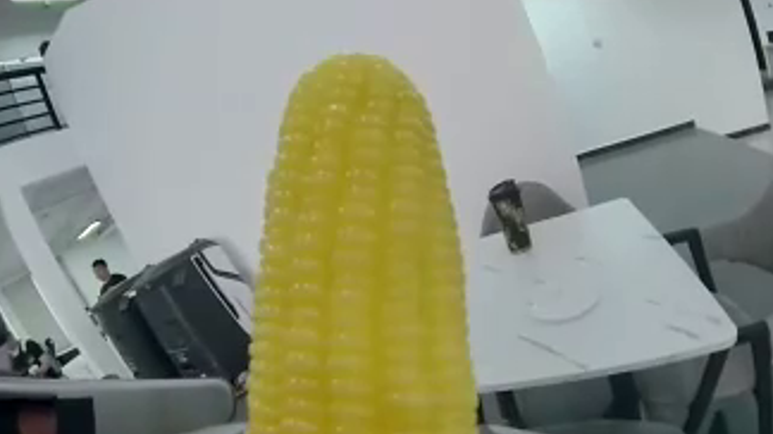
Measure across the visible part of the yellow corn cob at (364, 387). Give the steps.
Actual size: about 5.8 cm
Edges: (249, 387), (475, 387)
Apparent size = 475 - 249 = 226 px
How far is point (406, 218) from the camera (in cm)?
9.3
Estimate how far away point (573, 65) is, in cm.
347.2
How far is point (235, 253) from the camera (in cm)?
286.3
